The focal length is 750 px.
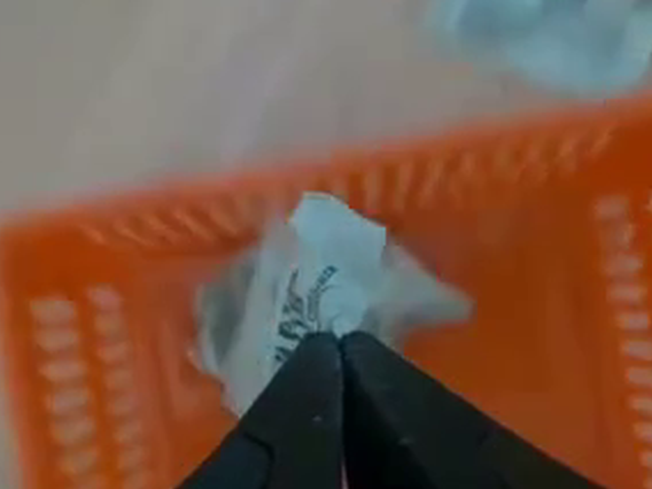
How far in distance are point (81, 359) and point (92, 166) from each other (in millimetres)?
58

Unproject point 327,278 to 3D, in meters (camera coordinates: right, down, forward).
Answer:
(0.000, 0.007, 0.157)

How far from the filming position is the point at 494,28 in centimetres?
19.8

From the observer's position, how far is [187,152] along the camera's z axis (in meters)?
0.201

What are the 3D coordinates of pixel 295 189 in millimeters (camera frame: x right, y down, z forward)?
(-7, -11, 154)

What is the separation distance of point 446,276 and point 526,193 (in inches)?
1.17

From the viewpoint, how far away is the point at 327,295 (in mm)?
157

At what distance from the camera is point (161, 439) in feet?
0.657

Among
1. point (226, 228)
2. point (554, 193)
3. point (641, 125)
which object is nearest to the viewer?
point (641, 125)

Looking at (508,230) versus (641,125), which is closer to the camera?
(641,125)

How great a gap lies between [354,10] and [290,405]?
0.471 ft

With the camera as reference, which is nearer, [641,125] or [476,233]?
[641,125]

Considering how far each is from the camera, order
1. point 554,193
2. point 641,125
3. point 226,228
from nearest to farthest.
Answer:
point 641,125, point 226,228, point 554,193

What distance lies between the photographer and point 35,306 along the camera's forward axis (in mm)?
155

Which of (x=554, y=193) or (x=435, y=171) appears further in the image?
(x=554, y=193)

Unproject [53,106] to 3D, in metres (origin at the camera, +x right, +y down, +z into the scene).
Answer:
(-0.076, -0.039, 0.201)

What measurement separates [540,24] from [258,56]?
0.245ft

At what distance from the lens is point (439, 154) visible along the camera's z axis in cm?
15.3

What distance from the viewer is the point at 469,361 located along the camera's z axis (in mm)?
200

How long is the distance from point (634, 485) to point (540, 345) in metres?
0.041

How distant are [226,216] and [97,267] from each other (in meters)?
0.040

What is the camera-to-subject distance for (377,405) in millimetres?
84

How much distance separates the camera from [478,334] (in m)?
0.199
